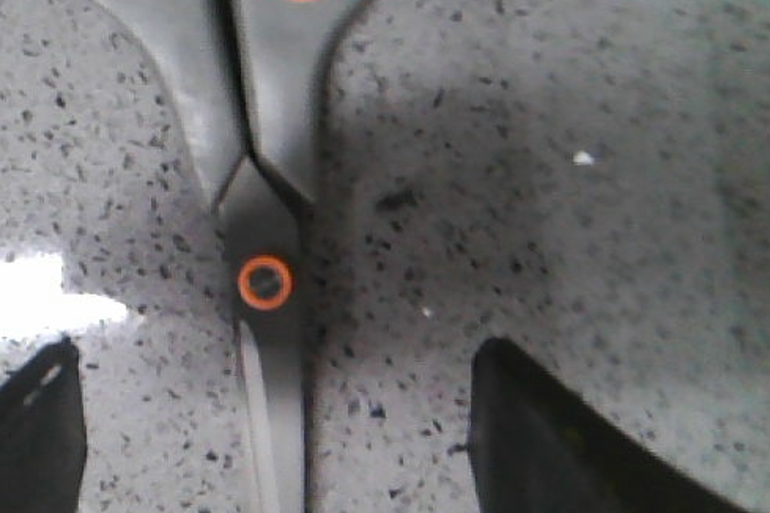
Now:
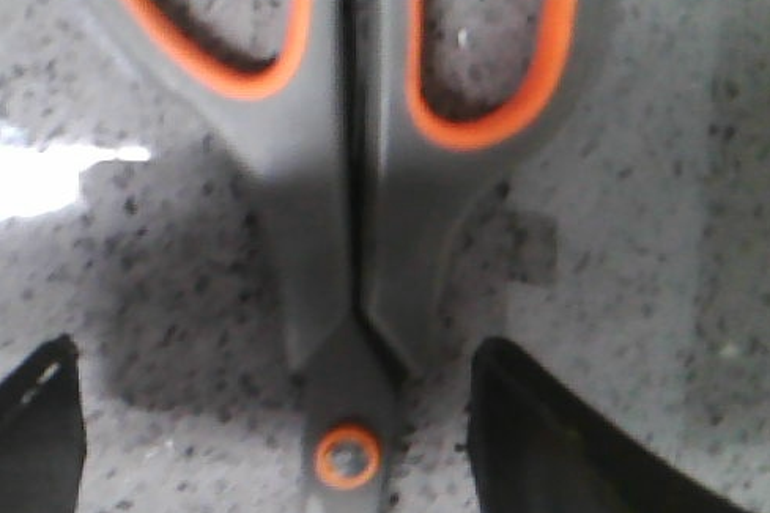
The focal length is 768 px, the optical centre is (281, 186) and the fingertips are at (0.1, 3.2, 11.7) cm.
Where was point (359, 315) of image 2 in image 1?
[254, 157]
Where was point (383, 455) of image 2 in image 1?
[295, 279]
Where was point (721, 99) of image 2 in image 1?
out of view
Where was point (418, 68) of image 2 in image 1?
out of view
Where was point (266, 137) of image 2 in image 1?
[151, 15]
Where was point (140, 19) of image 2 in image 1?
out of view
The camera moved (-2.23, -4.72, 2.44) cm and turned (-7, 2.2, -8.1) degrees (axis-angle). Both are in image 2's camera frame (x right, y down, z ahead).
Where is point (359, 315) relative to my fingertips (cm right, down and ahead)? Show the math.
Same point in image 1: (254, 157)
Lens distortion: small
Corrected for the turn = (254, 157) rotated by (7, -2.2, 8.1) degrees = (235, 57)
Disparity in y = 57 - 315 = -258 px
Pixels from centre = 57 - 186 = -129 px
Depth = (focal length * move down - pixels from centre * move ahead) / disparity = (768 * (-4.72) - (-129) * 2.44) / (-258) = (-3624.96 - (-314.76)) / (-258) = -3310.2 / (-258) = 12.8 cm
Right of the camera = (x - centre x) * depth / focal length = (359 - 281) * 12.8 / 768 = 1.3 cm
Down from the camera = (y - centre y) * depth / focal length = (315 - 186) * 12.8 / 768 = 2.1 cm
Offset = (right, down, depth) - fingertips = (1.3, 2.1, 12.8) - (0.1, 3.2, 11.7) = (1.2, -1.1, 1.1) cm
Between the fingers? maybe
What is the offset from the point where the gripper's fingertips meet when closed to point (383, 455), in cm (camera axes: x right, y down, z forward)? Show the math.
Same point in image 1: (295, 279)
Lens distortion: small
Corrected for the turn = (295, 279) rotated by (7, -2.2, 8.1) degrees = (259, 184)
Disparity in y = 184 - 455 = -271 px
Pixels from centre = 184 - 186 = -2 px
Depth = (focal length * move down - pixels from centre * move ahead) / disparity = (768 * (-4.72) - (-2) * 2.44) / (-271) = (-3624.96 - (-4.88)) / (-271) = -3620.08 / (-271) = 13.4 cm
Right of the camera = (x - centre x) * depth / focal length = (383 - 281) * 13.4 / 768 = 1.8 cm
Down from the camera = (y - centre y) * depth / focal length = (455 - 186) * 13.4 / 768 = 4.7 cm
Offset = (right, down, depth) - fingertips = (1.8, 4.7, 13.4) - (0.1, 3.2, 11.7) = (1.7, 1.5, 1.7) cm
Between the fingers? no
